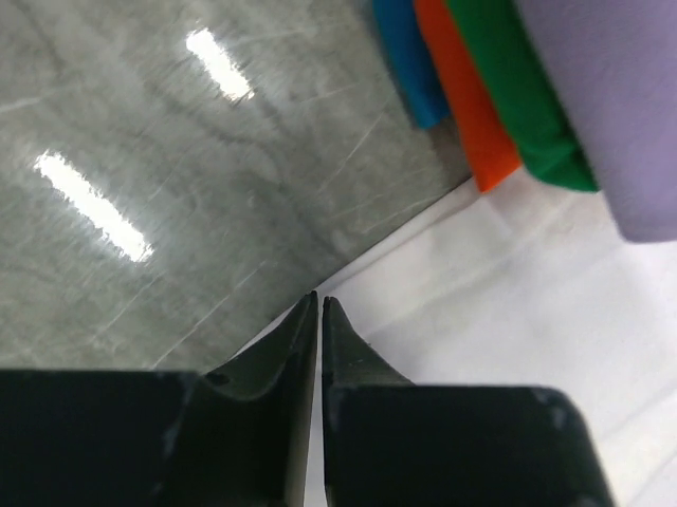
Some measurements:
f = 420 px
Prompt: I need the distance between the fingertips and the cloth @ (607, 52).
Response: It measures 108 millimetres.

